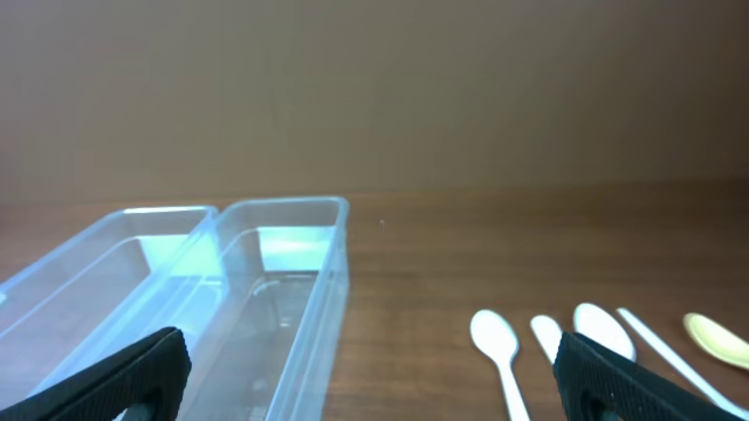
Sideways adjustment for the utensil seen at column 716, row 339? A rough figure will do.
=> right: 27 centimeters
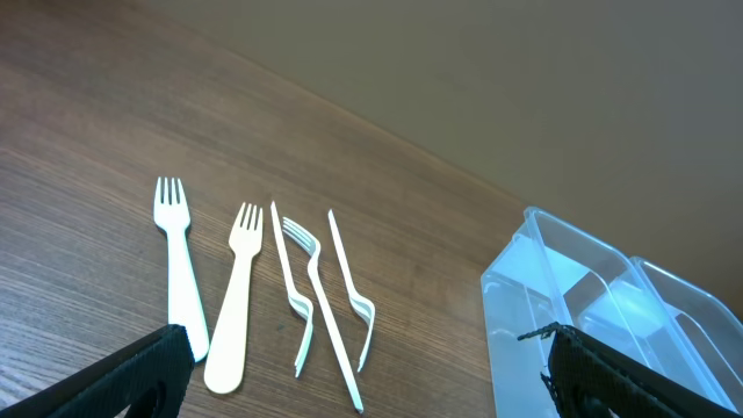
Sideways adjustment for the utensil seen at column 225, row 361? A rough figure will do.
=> left: 9 centimeters
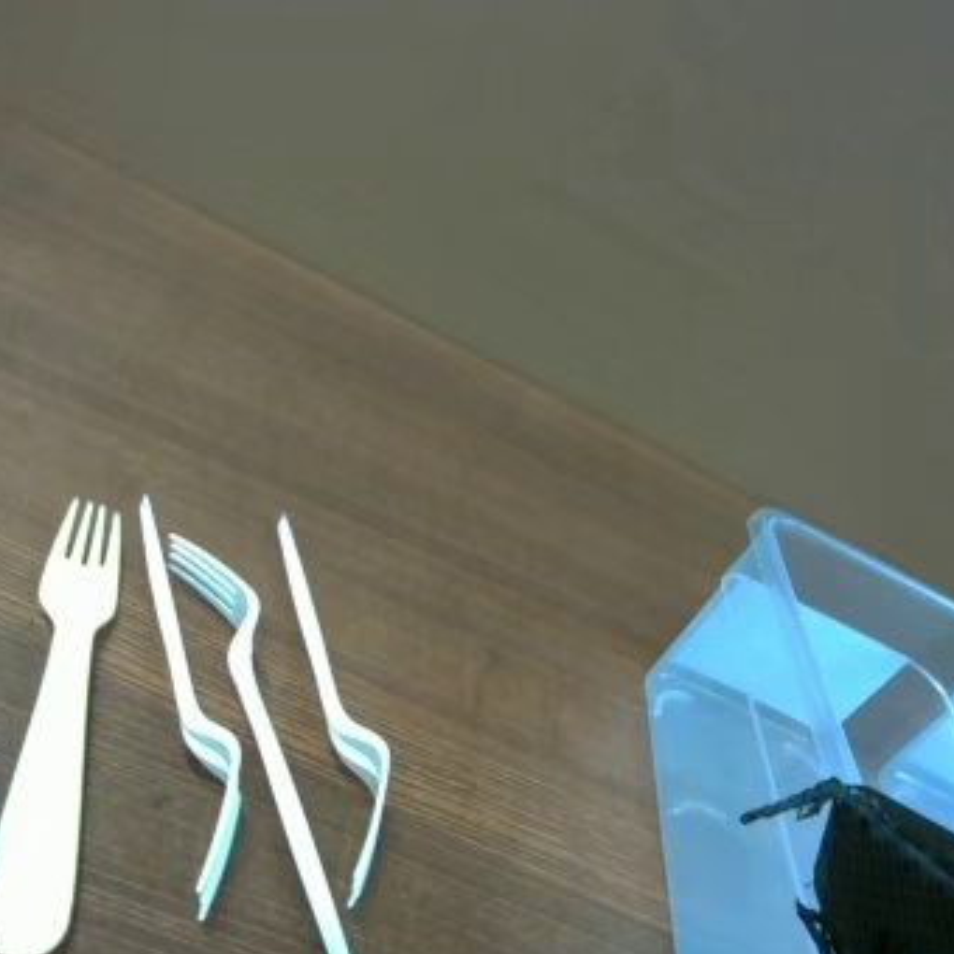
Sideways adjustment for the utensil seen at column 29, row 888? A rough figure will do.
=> left: 9 centimeters
